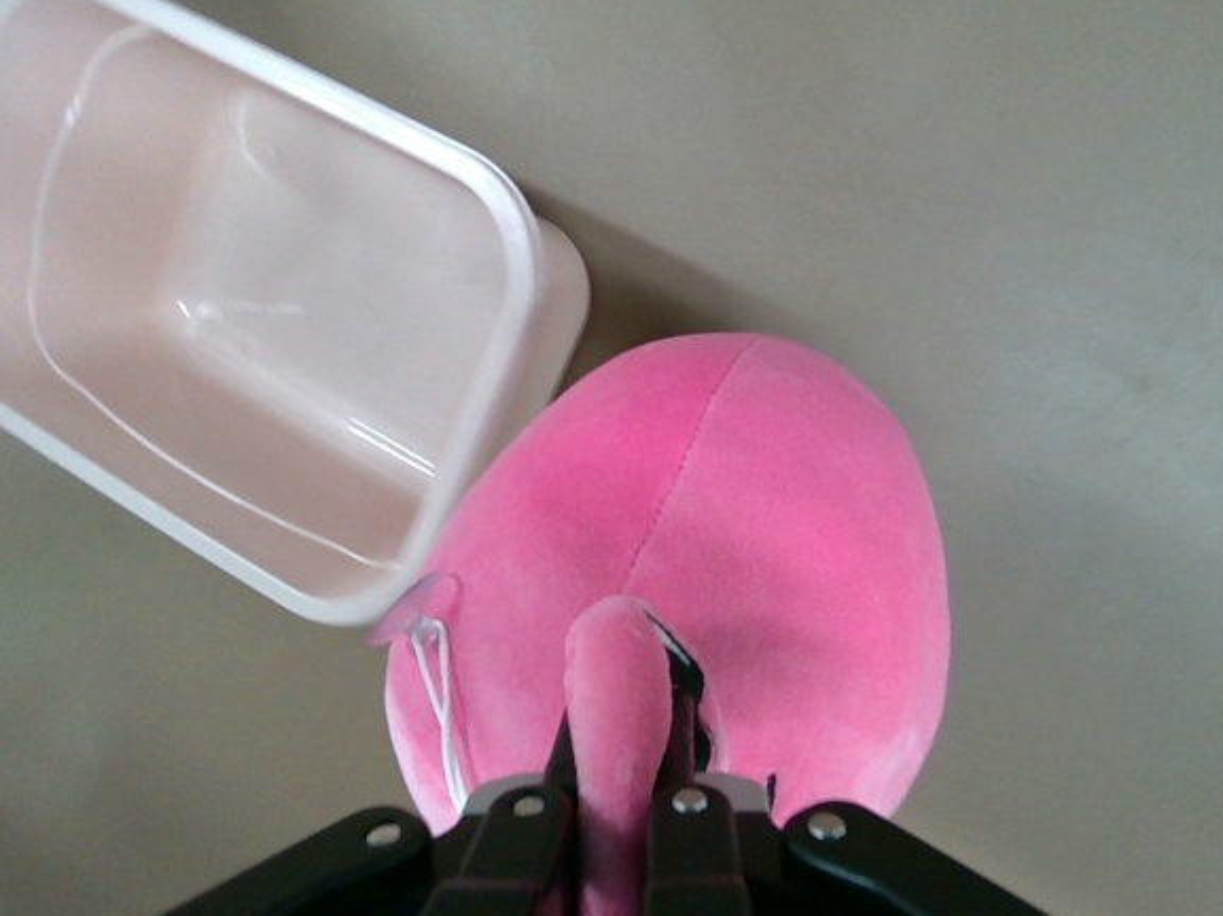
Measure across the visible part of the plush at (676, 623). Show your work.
Physical span ≈ 15.0 cm
Edge pixels: (398, 761), (930, 498)
Span in pixels = √((930 − 398)² + (761 − 498)²) = 593 px
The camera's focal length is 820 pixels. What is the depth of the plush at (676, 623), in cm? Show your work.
Distance = focal length × physical span / span in pixels = 820 × 15.0 / 593 = 20.7 cm
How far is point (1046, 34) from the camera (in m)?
0.407
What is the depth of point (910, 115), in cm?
42.9
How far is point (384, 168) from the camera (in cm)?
50.6
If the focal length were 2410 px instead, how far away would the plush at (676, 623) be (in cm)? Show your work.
Distance = focal length × physical span / span in pixels = 2410 × 15.0 / 593 = 61.0 cm
